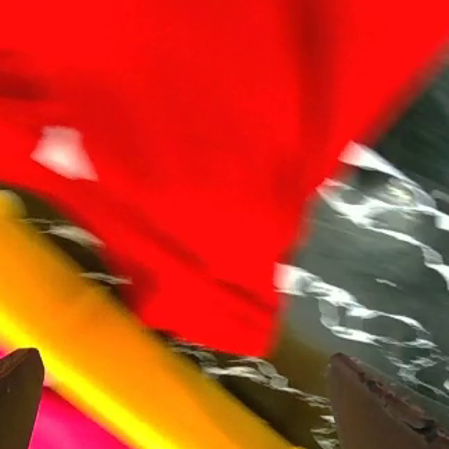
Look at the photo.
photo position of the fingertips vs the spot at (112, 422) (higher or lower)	Higher
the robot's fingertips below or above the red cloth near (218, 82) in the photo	Below
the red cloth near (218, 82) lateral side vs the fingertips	Right
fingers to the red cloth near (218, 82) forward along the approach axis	96 mm
